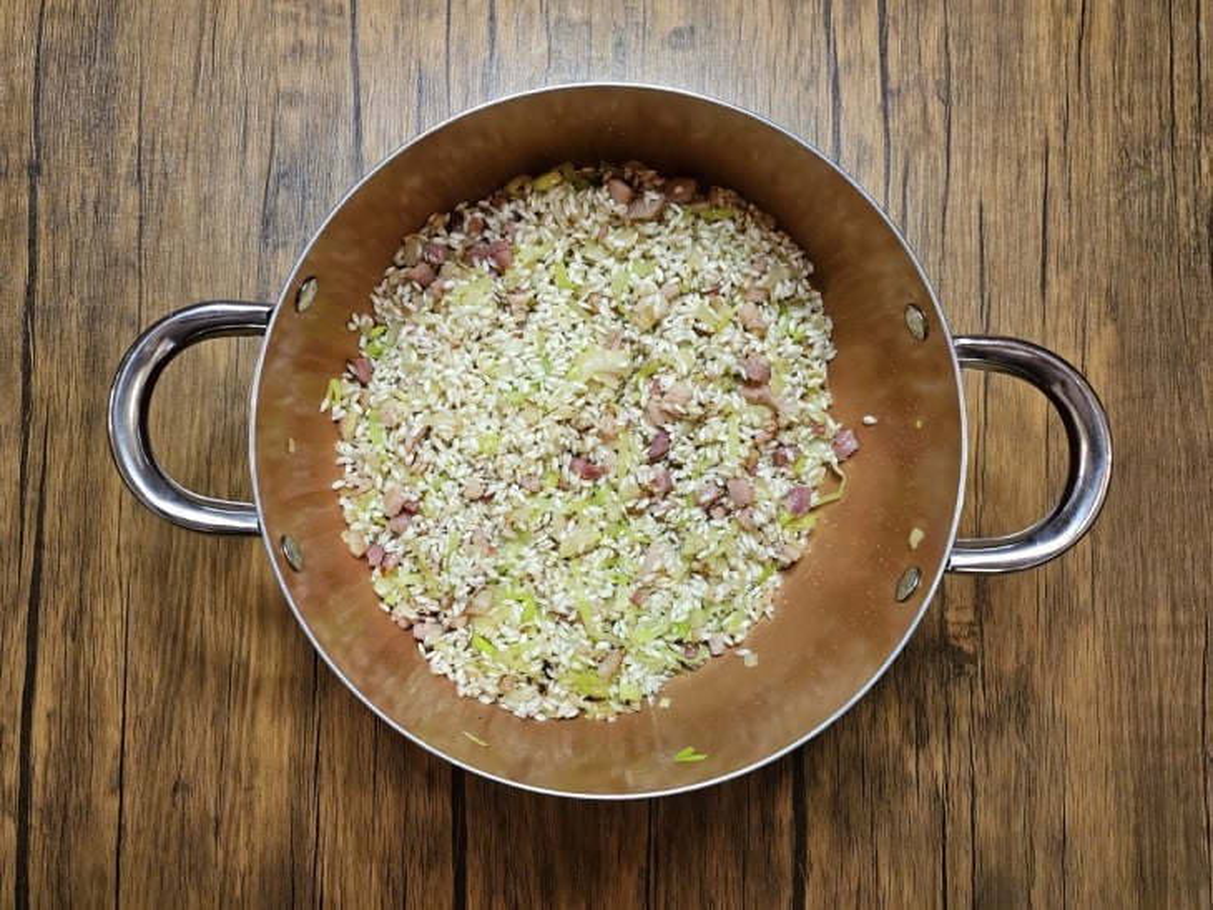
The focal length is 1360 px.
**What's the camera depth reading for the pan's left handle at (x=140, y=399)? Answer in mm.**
~508 mm

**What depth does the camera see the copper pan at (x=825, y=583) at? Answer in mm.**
~577 mm

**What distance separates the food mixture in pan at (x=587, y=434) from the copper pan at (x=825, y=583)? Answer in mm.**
~119 mm

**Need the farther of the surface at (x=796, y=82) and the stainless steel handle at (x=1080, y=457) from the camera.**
the surface at (x=796, y=82)

